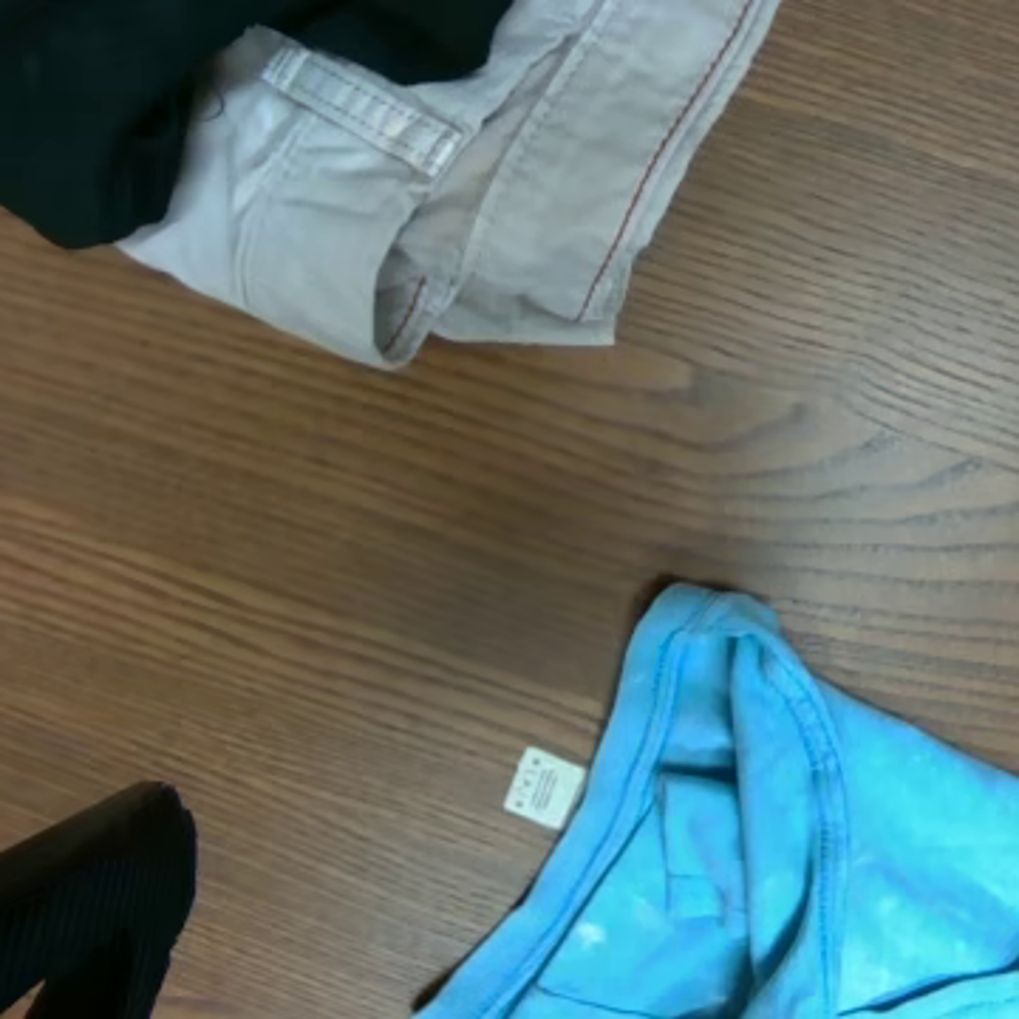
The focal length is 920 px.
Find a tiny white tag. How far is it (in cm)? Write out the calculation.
Pixel: (544, 785)
Opposite edges: (532, 820), (557, 756)
Apparent size = √((557 − 532)² + (820 − 756)²) = 69 px
True size ≈ 2.5 cm
Distance = focal length × true size ÷ apparent size = 920 × 2.5 ÷ 69 = 33.3 cm
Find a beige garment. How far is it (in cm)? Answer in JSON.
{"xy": [468, 196], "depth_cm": 20.9}
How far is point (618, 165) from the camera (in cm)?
20.6
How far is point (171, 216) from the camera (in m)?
0.221
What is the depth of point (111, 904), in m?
0.082
